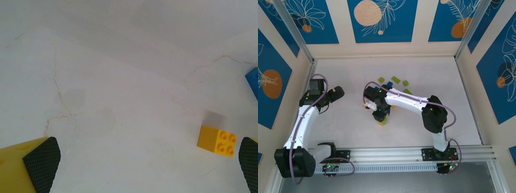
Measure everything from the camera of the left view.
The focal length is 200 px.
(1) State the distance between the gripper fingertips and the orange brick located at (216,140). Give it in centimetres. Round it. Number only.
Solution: 19
